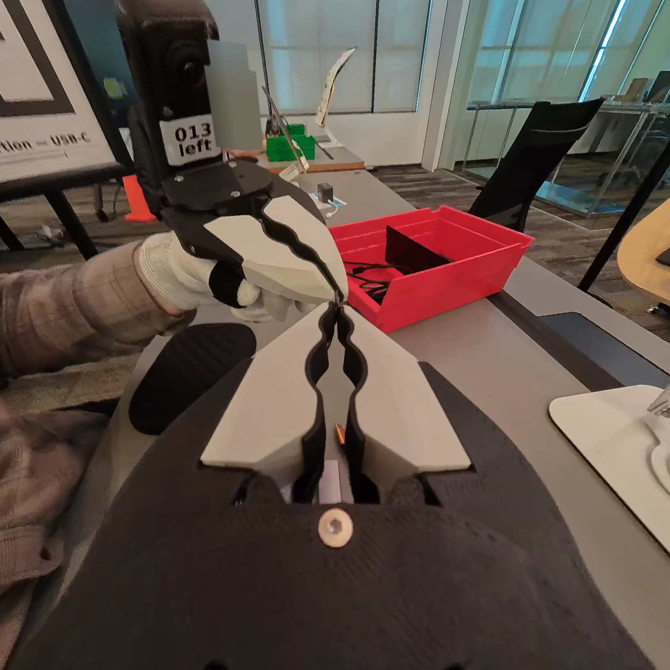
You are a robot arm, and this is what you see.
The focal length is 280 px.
Operator: Report the depth value at the spot at [301, 54]. (Unit: cm) No need to be exact. Number only.
Robot: 377
Operator: If I'm looking through this camera, how far away is the spot at [232, 260] (cm)? No need to be exact. Number only.
Robot: 15
Operator: Say how much deeper the spot at [385, 201] sits than the spot at [193, 468]. (Unit: cm) No need to be exact. Number only.
Robot: 109
Operator: From where the camera stands, is the spot at [640, 175] or the spot at [585, 220] closer?
Robot: spot at [585, 220]
